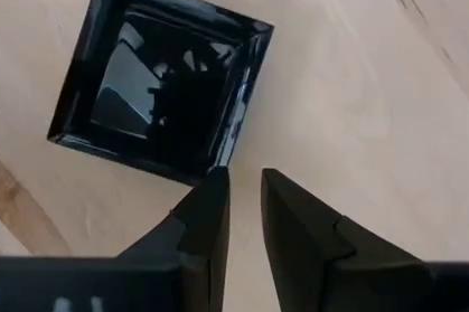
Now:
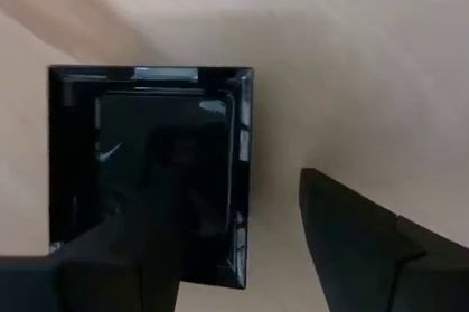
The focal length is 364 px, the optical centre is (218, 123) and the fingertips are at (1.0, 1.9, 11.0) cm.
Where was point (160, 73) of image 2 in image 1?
[194, 6]
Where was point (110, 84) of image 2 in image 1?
[144, 2]
